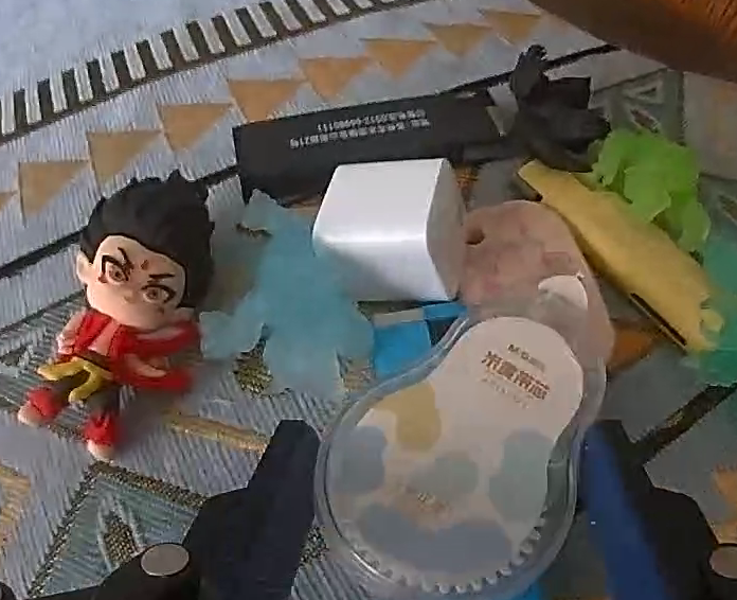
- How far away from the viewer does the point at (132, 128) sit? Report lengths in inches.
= 7.8
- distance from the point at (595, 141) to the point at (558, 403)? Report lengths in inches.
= 3.4
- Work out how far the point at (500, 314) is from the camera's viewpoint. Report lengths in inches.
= 5.1
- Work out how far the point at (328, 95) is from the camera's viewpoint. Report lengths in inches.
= 8.2
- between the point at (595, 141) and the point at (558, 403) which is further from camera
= point at (595, 141)
